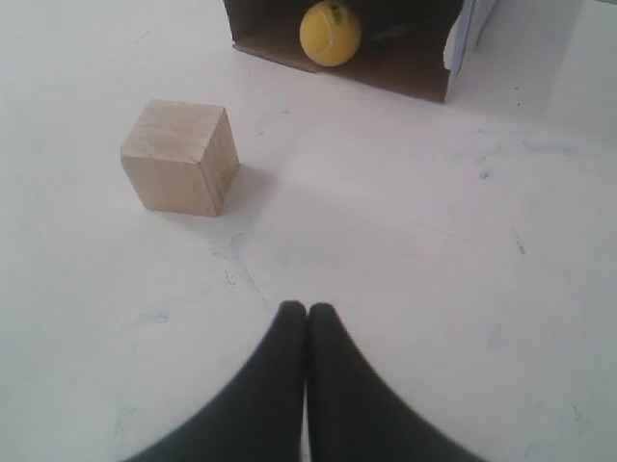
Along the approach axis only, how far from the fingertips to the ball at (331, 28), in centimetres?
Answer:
38.3 centimetres along the approach axis.
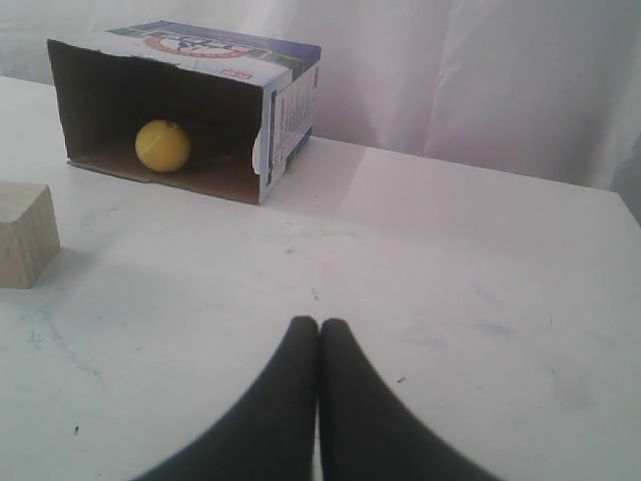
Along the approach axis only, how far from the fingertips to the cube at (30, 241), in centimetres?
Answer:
25.9 centimetres along the approach axis.
